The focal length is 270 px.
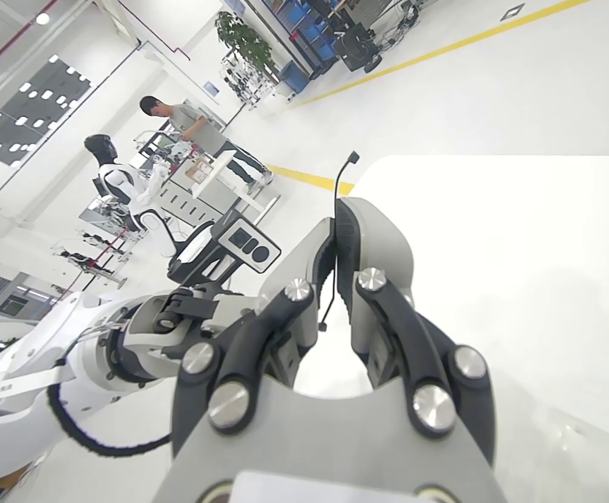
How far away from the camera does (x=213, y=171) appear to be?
2.631 metres

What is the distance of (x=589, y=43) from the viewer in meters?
1.025

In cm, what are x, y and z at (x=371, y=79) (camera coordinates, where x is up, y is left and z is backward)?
(202.8, -78.8, -283.9)

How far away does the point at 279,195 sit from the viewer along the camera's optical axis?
112.50 inches

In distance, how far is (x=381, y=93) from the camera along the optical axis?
2427 mm

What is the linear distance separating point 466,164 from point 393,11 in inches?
186.51

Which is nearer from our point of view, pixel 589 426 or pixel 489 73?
pixel 589 426

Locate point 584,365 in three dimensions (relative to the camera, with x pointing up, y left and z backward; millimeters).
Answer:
(-86, -215, -197)

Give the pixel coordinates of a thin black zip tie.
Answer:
(336,185)

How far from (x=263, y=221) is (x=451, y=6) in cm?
295.0

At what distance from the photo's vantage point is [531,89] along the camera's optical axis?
1159 millimetres

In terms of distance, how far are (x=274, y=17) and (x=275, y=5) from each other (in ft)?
0.698

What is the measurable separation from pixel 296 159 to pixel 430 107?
1697mm

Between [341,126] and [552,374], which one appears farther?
[341,126]

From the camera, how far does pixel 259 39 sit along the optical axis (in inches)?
190.41

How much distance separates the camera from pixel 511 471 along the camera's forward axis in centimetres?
20.6

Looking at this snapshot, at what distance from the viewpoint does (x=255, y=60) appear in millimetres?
5131

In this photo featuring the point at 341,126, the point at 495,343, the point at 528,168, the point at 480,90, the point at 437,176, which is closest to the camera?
the point at 495,343
